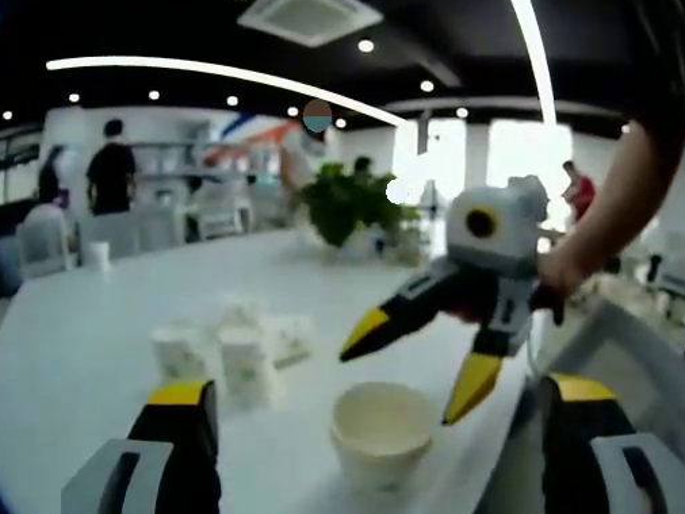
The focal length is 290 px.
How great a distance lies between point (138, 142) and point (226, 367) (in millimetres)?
5175

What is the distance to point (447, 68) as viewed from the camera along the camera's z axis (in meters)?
3.363

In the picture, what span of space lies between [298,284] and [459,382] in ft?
1.889

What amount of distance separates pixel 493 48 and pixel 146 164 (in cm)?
537.1

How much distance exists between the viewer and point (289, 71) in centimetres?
383.7

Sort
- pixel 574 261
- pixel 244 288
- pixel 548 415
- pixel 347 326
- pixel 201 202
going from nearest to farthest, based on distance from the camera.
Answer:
pixel 548 415 → pixel 574 261 → pixel 347 326 → pixel 244 288 → pixel 201 202

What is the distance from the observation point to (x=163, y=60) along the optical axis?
7.435 feet

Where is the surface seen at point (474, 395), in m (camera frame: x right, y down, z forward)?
(0.072, 0.078, 0.135)

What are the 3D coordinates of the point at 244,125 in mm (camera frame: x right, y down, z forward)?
(-1961, -2545, 4984)

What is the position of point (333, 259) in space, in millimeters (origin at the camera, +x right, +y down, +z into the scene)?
(-28, 7, 931)

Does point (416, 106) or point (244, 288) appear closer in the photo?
point (244, 288)

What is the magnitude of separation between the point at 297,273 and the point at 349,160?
18.723 feet

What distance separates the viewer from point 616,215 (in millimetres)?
196

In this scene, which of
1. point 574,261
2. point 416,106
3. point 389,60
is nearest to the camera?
point 574,261

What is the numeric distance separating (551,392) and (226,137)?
571.9 cm

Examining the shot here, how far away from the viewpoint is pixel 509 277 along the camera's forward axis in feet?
0.648

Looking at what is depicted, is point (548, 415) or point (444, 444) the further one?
point (444, 444)

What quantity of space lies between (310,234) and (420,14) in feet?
9.279

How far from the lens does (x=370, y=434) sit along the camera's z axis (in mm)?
163

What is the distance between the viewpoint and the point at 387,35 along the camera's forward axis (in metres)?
2.708

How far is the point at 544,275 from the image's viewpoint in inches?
8.21

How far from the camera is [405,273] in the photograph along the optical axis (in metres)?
0.795

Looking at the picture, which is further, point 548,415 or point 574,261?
point 574,261
